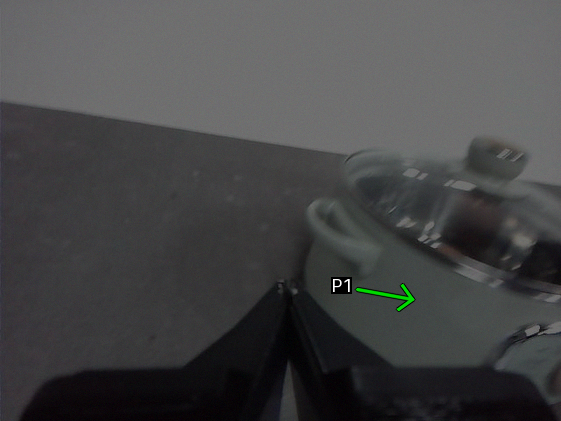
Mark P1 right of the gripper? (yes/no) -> yes
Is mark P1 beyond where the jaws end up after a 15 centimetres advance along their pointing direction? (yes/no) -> no
